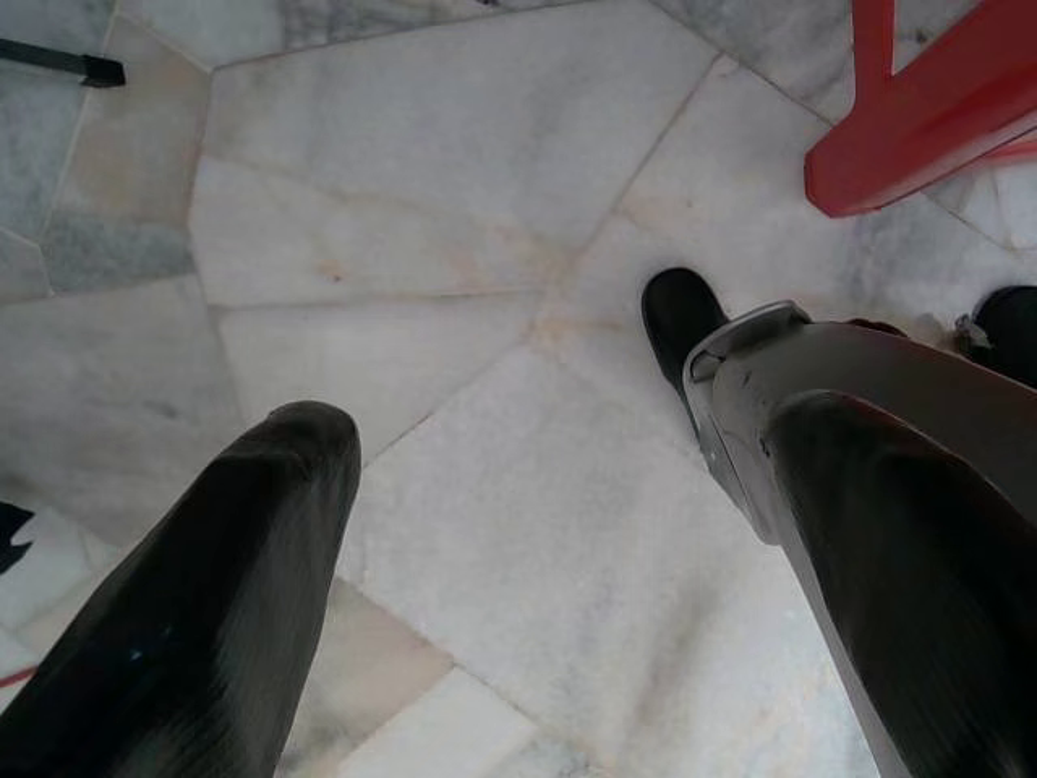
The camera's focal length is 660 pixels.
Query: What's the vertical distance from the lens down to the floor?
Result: 24.8 in
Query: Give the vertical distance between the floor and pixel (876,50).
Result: 5.7 in
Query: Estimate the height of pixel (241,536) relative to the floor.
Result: 22.5 in
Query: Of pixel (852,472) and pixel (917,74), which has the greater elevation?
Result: pixel (852,472)
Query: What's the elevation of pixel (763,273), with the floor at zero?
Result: 0.0 in
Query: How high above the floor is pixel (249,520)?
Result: 22.4 in
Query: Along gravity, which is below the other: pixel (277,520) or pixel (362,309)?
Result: pixel (362,309)
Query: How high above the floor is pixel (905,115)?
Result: 6.9 in
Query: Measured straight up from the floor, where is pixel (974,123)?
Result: 9.0 in
